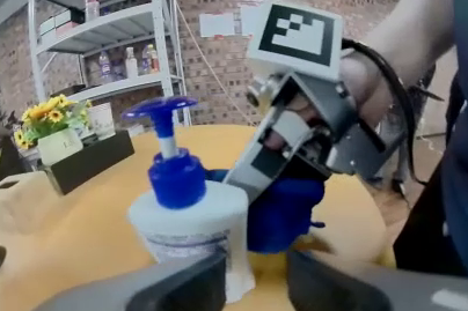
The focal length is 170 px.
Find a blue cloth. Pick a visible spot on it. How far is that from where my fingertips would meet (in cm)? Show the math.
Where the fingertips would meet: at (262, 245), depth ~ 11.0 cm
Blue cloth: at (279, 215), depth ~ 13.6 cm
Ahead = object depth - fingertip depth = 13.6 - 11.0 = 2.6 cm
Right of the fingertips ~ 1.6 cm
Down from the fingertips ~ -1.3 cm
Distance = sqrt(ahead**2 + right**2 + down**2) = sqrt(2.6**2 + 1.6**2 + (-1.3)**2) = 3.3 cm
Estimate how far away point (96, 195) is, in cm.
30.0
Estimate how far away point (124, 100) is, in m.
1.346
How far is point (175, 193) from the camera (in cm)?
8.5
